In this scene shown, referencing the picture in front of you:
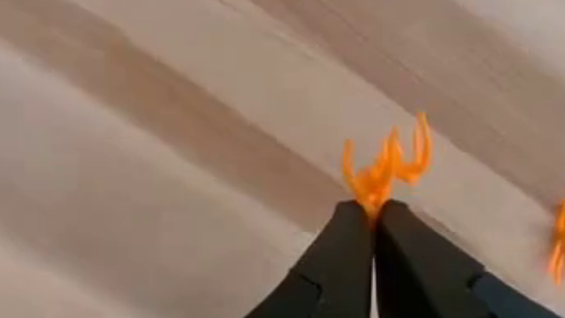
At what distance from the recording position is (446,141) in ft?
0.483

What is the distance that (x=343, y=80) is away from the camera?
14.3 centimetres

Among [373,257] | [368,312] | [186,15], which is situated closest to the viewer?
[368,312]

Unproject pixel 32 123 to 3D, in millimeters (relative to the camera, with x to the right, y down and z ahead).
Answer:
(-62, -9, 139)

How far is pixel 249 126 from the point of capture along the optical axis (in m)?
0.143

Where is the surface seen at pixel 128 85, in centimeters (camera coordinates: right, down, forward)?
(-3.9, -1.9, 13.9)

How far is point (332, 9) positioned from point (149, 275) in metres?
0.085

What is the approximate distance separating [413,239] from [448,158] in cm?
7.0

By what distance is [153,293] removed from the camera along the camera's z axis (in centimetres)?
14.8

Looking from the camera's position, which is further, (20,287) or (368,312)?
(20,287)

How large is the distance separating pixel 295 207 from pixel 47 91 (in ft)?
0.228

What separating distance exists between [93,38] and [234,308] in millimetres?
80

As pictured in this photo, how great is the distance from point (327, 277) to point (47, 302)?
0.101 metres

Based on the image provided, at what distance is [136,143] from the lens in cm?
14.1

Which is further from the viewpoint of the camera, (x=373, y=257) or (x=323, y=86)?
(x=323, y=86)

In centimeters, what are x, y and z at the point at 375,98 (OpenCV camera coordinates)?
(2.5, -1.6, 14.4)

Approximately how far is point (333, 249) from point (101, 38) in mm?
88

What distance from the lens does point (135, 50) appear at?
0.138 metres

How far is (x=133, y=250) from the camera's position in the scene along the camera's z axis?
145 mm

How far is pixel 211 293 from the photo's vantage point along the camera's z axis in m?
0.149

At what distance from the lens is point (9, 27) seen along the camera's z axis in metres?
0.135

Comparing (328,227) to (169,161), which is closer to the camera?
(328,227)

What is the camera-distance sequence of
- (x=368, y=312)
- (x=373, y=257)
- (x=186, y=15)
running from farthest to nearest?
(x=186, y=15)
(x=373, y=257)
(x=368, y=312)
